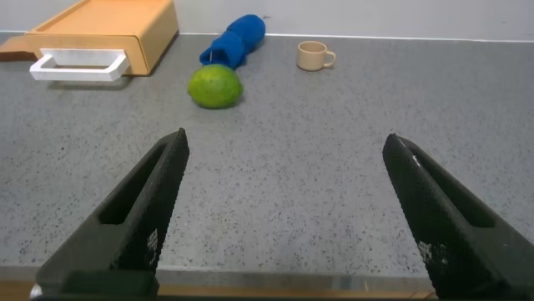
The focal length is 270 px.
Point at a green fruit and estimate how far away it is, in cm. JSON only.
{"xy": [214, 87], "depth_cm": 40.2}
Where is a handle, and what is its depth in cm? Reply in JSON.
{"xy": [110, 58], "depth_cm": 47.2}
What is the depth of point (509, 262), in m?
0.07
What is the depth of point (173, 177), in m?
0.11
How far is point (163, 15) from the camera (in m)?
0.55
